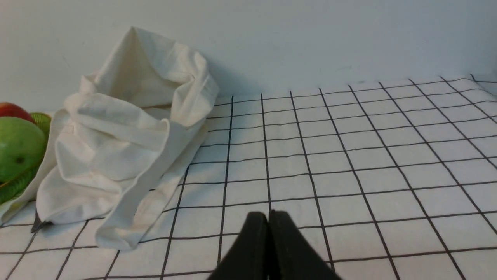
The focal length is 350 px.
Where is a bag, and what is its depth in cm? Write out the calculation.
Position in the image: (128, 129)
Edges: (63, 104), (183, 173)
Size in the image = sqrt((183 - 63)^2 + (173 - 104)^2) = 138 px
True size: about 15.4 cm
Distance from the camera = focal length * true size / size in the image = 350 * 15.4 / 138 = 39.1 cm
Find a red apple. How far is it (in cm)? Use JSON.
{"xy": [11, 110], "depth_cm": 46.8}
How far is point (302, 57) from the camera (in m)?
0.562
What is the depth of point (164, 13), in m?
0.526
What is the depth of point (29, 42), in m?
0.550
